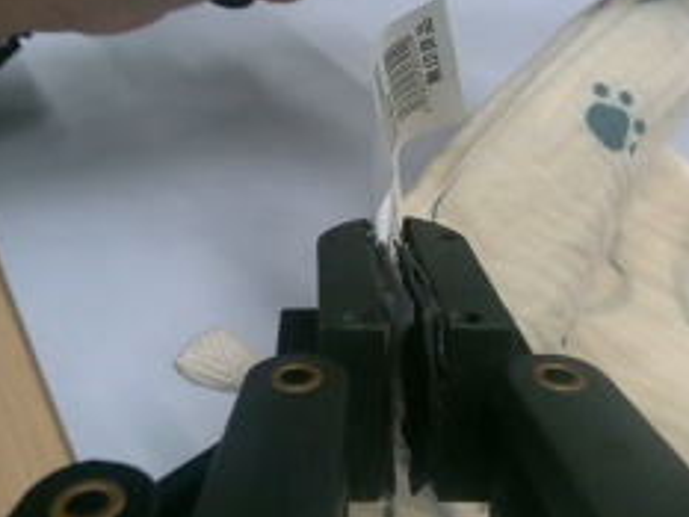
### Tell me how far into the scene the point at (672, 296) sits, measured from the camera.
17.4 cm.

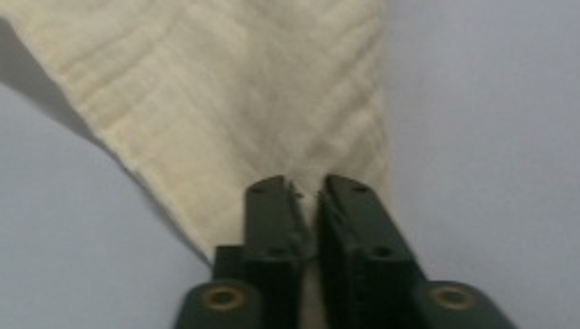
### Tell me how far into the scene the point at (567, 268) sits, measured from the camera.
11.6 cm.

